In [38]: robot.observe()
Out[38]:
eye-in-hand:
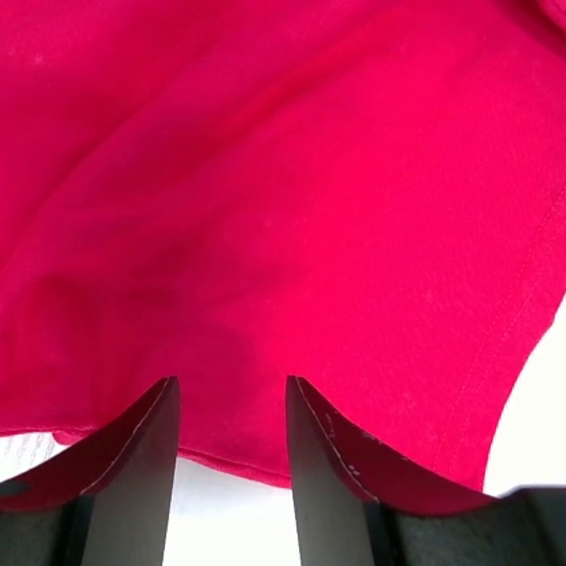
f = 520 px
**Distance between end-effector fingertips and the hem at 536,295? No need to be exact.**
It measures 5 inches.

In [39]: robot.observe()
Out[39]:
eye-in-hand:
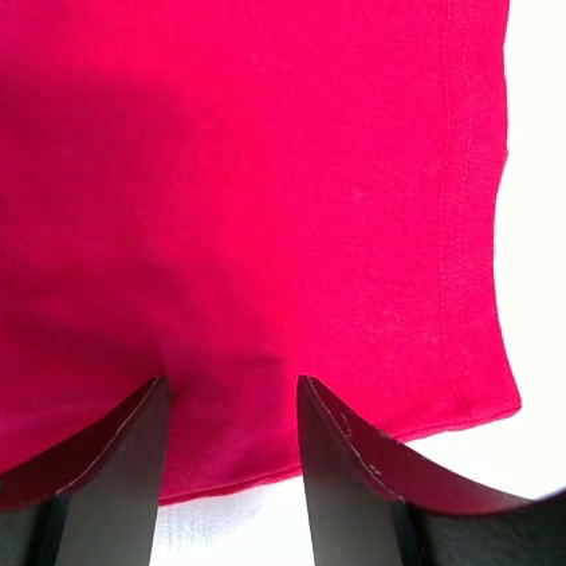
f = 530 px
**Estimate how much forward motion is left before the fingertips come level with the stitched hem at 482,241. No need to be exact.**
Estimated 2 inches.

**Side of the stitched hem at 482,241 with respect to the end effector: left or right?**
I'd say right.

